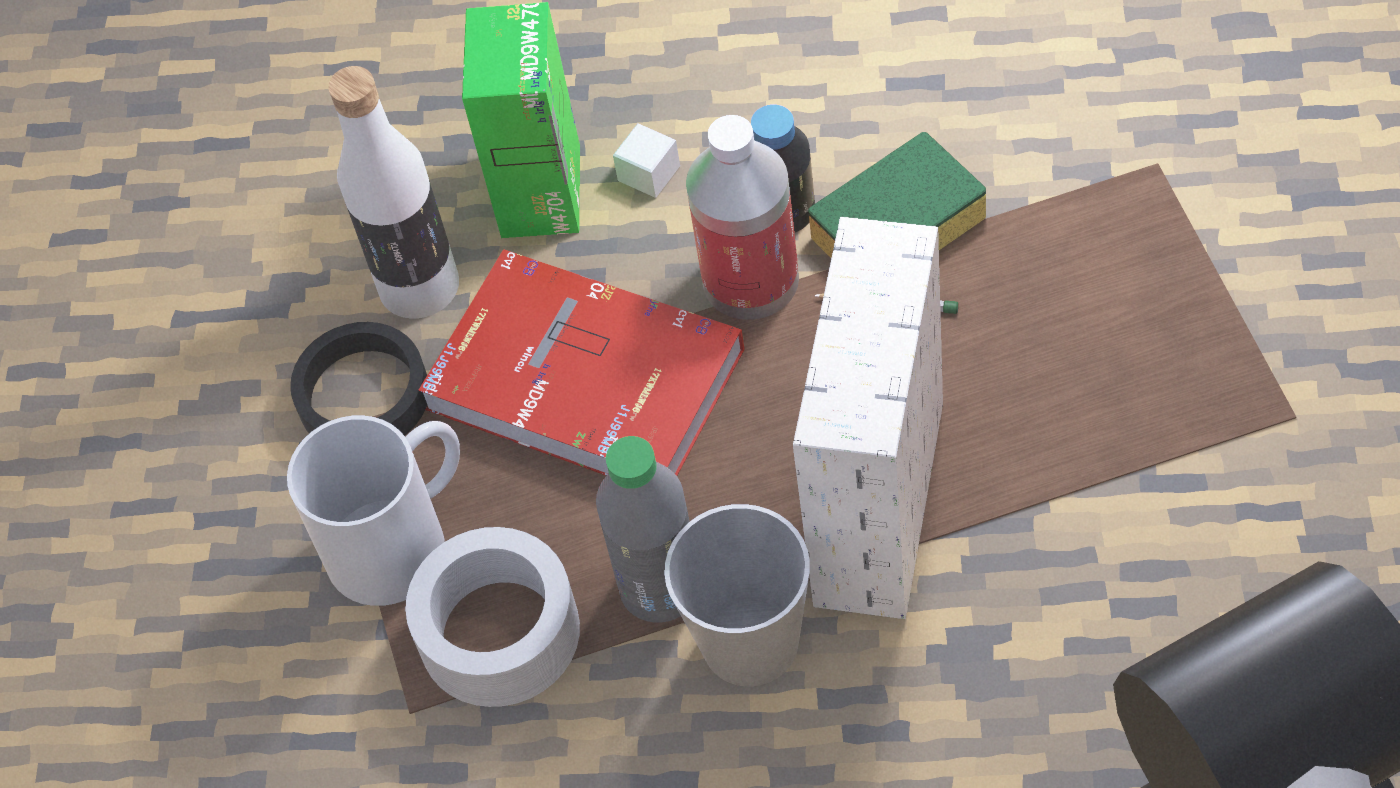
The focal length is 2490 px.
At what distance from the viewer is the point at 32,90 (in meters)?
1.959

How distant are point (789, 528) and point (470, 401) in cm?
28.4

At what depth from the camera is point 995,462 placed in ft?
5.555

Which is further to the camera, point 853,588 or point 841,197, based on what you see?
point 841,197

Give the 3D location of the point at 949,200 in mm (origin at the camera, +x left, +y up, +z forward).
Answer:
(-177, 138, 1770)

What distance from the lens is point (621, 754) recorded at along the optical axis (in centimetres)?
160.7

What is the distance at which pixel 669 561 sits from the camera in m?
1.557

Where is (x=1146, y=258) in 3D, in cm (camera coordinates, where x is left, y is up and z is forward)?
(-31.7, 9.6, 177.0)

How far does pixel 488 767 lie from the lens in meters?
1.611

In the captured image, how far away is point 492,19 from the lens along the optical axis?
1.734 m

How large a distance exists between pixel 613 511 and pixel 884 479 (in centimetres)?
17.8

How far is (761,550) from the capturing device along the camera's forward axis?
1.603 meters

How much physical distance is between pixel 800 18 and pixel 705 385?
14.09 inches

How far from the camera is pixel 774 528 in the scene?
1.577 meters

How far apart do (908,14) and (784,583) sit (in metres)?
0.522

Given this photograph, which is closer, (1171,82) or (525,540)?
(525,540)
